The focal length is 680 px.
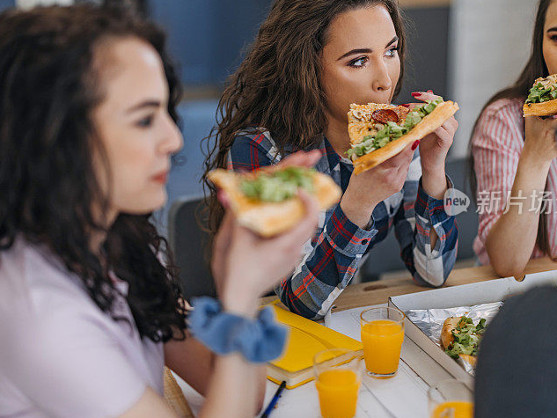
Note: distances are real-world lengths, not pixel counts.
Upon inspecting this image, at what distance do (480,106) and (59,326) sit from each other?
395 centimetres

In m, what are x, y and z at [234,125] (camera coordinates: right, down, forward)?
(-0.12, -0.24, 1.90)

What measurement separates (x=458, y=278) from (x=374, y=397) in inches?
25.0

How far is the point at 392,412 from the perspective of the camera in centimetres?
123

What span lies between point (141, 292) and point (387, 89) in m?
0.86

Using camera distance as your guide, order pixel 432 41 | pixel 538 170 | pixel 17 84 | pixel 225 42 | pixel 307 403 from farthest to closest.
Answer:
pixel 225 42 → pixel 432 41 → pixel 538 170 → pixel 307 403 → pixel 17 84

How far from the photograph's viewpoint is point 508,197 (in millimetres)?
1987

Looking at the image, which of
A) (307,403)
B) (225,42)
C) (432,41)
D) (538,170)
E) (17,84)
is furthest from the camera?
(225,42)

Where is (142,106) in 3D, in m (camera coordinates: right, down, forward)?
(-0.20, -0.15, 1.02)

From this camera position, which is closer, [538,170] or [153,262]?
[153,262]

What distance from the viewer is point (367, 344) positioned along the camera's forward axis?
1.35 meters

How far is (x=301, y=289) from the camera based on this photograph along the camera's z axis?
61.1 inches

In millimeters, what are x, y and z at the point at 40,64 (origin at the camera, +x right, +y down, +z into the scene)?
(-339, -205, 964)

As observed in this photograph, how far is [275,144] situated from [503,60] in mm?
3008

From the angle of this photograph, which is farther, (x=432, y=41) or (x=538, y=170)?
(x=432, y=41)

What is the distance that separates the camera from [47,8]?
1.05m

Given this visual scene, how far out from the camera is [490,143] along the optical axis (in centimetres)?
205

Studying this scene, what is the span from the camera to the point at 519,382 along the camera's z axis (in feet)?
2.97

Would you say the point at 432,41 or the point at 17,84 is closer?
the point at 17,84

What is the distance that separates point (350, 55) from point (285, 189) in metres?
0.80

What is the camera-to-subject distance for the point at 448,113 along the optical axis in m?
1.68

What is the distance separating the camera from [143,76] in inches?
40.5

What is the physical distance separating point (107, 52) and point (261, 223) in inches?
13.5
